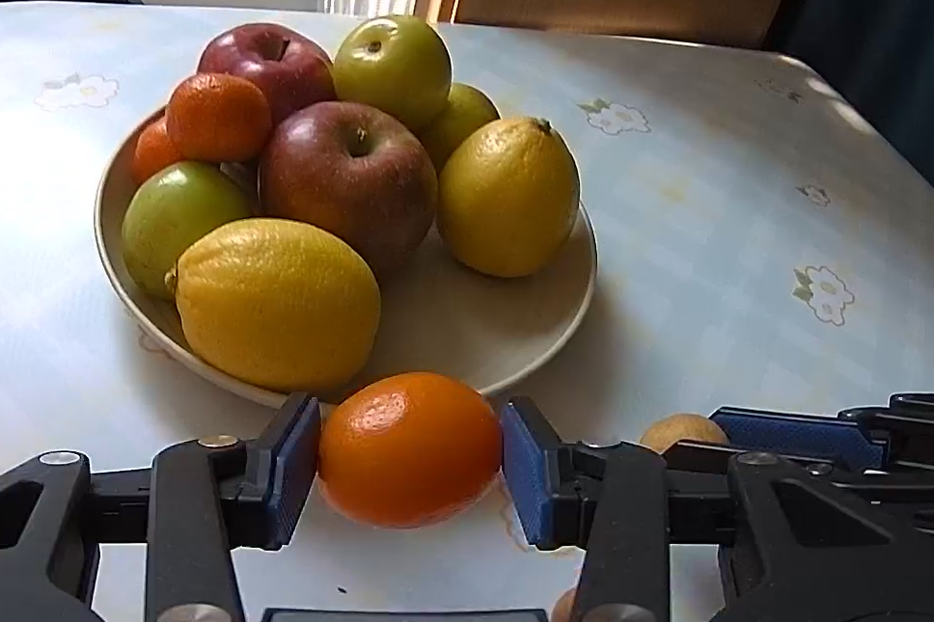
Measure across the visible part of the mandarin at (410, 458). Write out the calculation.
Actual size ≈ 3.2 cm
Edge pixels: (410, 372), (410, 527)
Size in pixels = 527 - 372 = 155 px
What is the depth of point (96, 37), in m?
0.39
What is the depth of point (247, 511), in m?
0.10
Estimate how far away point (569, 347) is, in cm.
27.9
